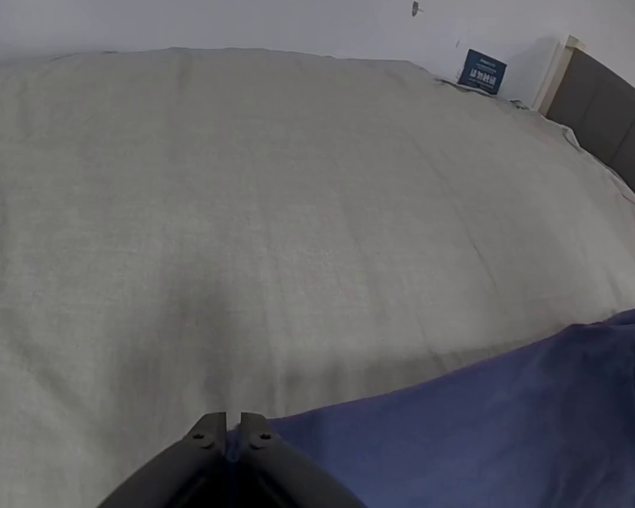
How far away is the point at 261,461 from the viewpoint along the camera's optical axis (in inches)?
2.95

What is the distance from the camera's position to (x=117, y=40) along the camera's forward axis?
0.624 m

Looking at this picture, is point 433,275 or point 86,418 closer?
point 86,418

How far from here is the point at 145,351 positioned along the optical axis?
0.606ft

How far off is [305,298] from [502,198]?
352mm

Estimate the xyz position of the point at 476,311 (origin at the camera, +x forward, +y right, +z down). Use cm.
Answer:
(28.4, 14.6, 4.9)

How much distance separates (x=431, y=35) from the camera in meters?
0.822

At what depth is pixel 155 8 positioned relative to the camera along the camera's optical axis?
602mm

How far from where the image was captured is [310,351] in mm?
218

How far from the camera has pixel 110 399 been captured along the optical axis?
15.8 cm

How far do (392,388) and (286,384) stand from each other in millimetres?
75

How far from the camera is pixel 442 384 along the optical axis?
18.3 cm

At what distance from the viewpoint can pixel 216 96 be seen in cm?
44.2

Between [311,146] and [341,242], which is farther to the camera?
[311,146]

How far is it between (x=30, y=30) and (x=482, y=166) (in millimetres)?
1058

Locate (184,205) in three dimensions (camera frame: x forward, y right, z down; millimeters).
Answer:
(273, -114, -44)

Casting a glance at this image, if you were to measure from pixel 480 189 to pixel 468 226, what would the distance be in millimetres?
103

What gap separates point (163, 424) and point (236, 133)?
12.76 inches

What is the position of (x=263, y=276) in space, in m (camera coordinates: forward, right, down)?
(0.246, -0.040, 0.017)

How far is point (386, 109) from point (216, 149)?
0.334 metres

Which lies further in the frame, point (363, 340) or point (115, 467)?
point (363, 340)

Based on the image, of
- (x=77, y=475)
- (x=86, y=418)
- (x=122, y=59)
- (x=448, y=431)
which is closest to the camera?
(x=77, y=475)

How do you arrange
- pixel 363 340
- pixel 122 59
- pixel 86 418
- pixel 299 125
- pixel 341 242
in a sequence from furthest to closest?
pixel 122 59 → pixel 299 125 → pixel 341 242 → pixel 363 340 → pixel 86 418
